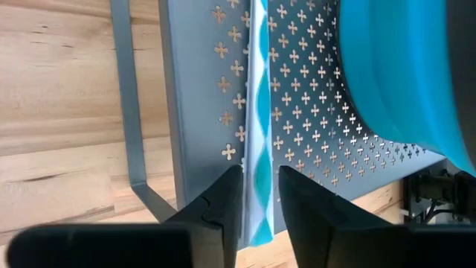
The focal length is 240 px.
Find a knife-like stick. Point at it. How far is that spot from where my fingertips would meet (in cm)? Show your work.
Where the fingertips would meet: pixel (262, 178), depth ≈ 11.0 cm
Knife-like stick: pixel (259, 141), depth ≈ 11.4 cm
Forward = object depth − fingertip depth = 11.4 − 11.0 = 0.4 cm
Right of the fingertips ≈ -0.1 cm
Down from the fingertips ≈ -1.7 cm
Straight-line distance = √(forward² + right² + down²) = √(0.4² + (-0.1)² + (-1.7)²) = 1.7 cm
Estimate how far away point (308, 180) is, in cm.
8.8
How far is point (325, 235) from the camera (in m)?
0.062
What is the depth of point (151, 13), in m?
0.236
